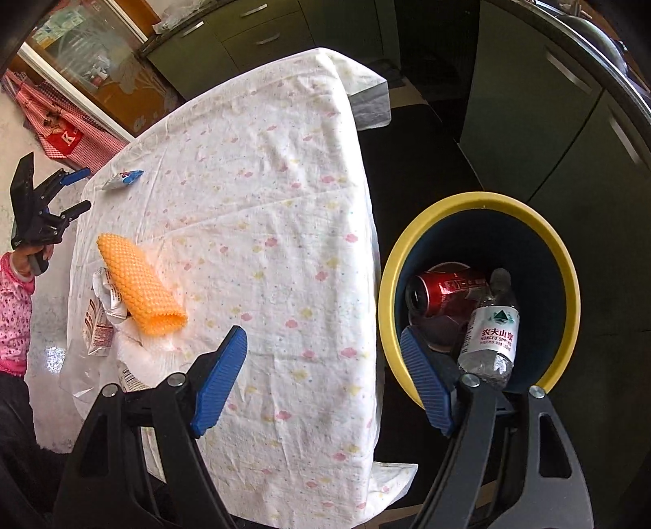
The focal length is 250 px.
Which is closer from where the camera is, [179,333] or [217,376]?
[217,376]

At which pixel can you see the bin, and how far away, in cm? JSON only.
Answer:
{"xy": [480, 202], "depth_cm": 21.3}

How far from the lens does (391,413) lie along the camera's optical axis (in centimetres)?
70.9

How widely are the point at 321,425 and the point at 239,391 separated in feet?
0.242

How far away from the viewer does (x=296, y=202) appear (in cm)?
21.2

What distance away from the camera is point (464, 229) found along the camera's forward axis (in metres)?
0.251

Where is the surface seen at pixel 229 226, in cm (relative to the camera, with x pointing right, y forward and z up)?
(-9.0, 22.6, 3.9)

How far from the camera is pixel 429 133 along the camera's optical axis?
924 millimetres

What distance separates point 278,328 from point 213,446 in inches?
5.57

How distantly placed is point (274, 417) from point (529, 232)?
0.309m

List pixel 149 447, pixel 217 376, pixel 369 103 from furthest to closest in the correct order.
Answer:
pixel 369 103 → pixel 149 447 → pixel 217 376

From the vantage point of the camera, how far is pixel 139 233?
27.1 centimetres

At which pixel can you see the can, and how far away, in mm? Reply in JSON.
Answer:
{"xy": [440, 291], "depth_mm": 278}

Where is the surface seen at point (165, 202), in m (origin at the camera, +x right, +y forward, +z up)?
(-0.201, 0.268, 0.081)

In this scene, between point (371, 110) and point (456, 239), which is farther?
point (371, 110)

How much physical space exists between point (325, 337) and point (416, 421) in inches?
29.60

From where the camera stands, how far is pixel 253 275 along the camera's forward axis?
0.673 ft

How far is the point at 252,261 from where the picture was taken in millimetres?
209

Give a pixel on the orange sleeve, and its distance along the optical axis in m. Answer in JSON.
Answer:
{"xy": [138, 285], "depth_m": 0.179}

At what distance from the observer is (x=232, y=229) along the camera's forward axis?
0.224 meters
